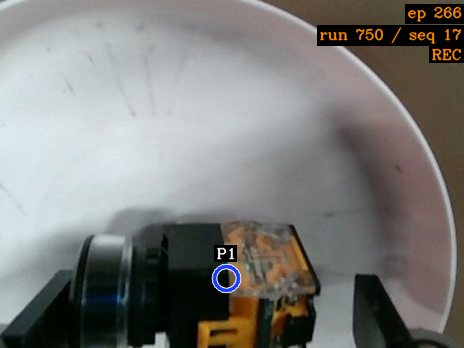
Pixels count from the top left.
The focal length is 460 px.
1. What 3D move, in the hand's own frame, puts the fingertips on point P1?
Right: 0.1 inches, up: 0.8 inches, back: 1.4 inches
